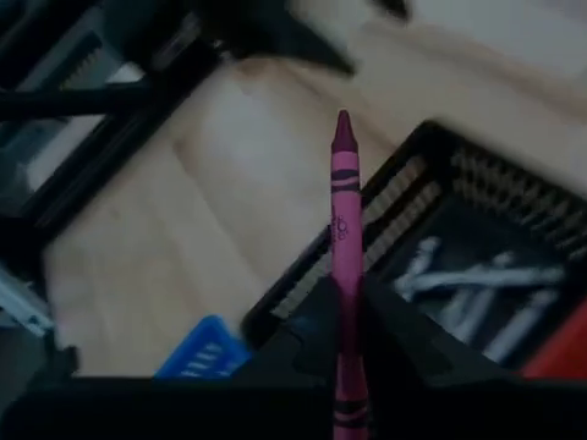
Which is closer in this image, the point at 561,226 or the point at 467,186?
the point at 561,226

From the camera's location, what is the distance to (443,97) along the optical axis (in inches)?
10.58

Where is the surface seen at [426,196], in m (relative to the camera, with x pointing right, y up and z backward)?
(0.078, 0.014, -0.229)

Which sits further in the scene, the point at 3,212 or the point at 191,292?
the point at 3,212

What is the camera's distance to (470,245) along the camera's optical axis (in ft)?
0.712

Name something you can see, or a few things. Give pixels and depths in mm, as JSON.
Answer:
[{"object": "magenta crayon", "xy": [340, 232], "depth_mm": 101}, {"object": "black basket", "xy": [492, 243], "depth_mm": 211}]

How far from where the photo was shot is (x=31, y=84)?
740 millimetres

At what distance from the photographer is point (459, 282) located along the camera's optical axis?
200 mm

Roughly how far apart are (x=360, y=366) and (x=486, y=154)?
5.33 inches

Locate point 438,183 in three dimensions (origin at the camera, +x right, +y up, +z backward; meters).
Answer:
(0.085, 0.021, -0.228)

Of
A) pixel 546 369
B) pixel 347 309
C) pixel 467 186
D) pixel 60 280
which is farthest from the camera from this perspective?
pixel 60 280

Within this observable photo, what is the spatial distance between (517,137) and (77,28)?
77.2 cm

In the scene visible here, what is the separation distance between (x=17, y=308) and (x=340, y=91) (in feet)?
1.194

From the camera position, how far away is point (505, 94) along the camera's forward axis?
0.805 feet

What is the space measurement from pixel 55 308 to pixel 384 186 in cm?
35.8

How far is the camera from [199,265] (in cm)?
32.3

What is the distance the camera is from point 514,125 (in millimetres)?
234

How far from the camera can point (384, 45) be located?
31.7 centimetres
